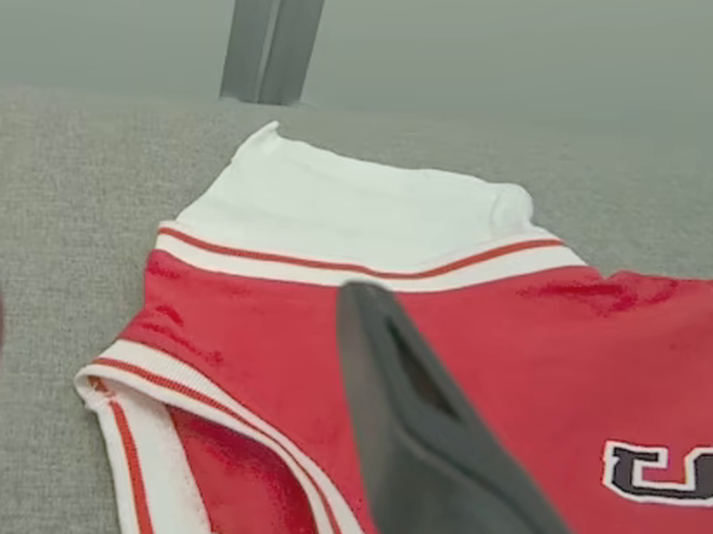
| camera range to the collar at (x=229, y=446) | 9.2 in. |
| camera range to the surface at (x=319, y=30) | 30.2 in. |
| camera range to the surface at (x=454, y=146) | 18.1 in. |
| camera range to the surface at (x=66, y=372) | 9.5 in. |
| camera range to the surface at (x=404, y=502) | 3.4 in. |
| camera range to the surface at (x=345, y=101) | 32.1 in. |
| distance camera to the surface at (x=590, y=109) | 35.1 in. |
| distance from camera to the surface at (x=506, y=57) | 32.8 in. |
